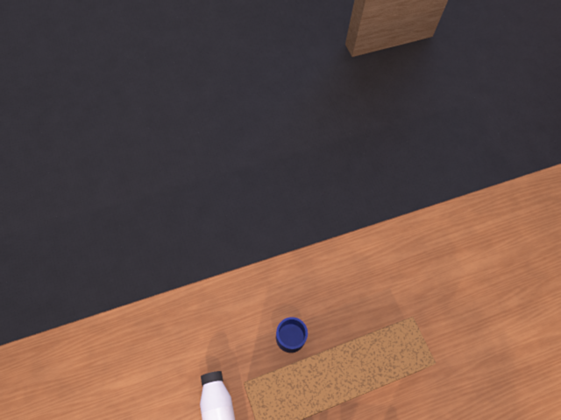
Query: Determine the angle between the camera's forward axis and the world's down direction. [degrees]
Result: 26
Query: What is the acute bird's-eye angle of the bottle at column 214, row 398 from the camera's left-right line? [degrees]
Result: 77
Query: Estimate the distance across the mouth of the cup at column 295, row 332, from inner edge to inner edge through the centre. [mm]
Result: 39
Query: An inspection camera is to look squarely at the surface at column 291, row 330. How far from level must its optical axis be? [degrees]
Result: 89
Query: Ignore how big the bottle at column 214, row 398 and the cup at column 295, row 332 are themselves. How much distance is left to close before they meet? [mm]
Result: 89
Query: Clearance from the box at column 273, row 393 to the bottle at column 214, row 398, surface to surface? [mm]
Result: 22
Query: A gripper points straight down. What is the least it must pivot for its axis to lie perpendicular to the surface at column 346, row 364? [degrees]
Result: 0
